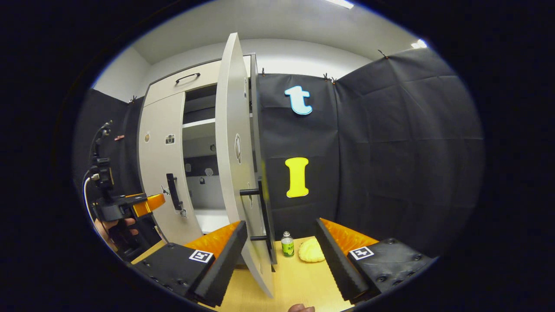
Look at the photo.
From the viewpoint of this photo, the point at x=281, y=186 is 270 mm away.
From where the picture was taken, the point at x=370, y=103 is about 207 mm away.
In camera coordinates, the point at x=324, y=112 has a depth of 290 mm.
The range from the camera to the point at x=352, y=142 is 258 mm.
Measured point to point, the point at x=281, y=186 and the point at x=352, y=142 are 178 mm apart.
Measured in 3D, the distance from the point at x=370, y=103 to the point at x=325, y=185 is 218 mm.
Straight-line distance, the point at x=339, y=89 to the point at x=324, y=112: 99 mm.
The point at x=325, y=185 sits 286 mm from the camera.
